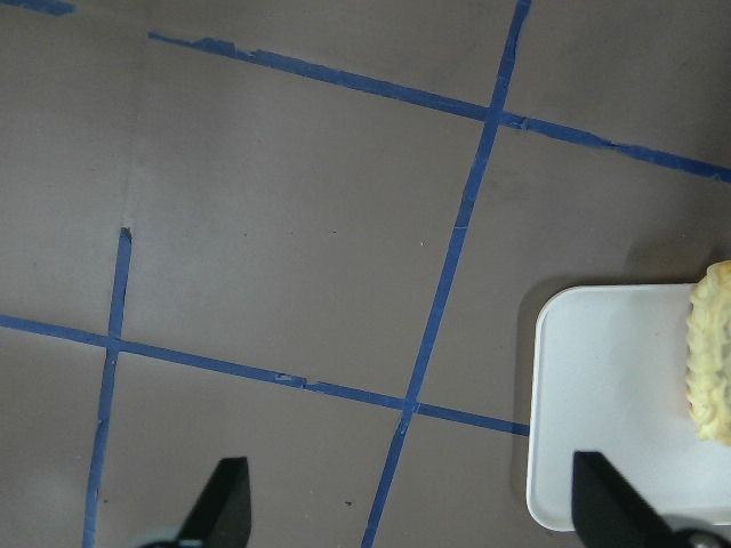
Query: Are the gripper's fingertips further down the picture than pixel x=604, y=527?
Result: No.
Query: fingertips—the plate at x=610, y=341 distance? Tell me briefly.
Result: Distance from the fingertips to the plate: 0.321 metres.
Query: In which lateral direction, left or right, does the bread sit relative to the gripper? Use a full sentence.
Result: To bring the tool in line with the bread, nudge it right.
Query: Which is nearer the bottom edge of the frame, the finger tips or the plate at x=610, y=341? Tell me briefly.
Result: The finger tips are nearer the bottom of the frame than the plate at x=610, y=341.
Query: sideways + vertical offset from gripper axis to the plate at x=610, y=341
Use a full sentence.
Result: The in-plane displacement from the gripper axis to the plate at x=610, y=341 amounts to 0.181 metres to the right and 0.026 metres down.
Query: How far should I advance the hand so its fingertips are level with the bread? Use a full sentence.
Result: The remaining forward travel before the fingers are even with the bread is 0.224 metres.
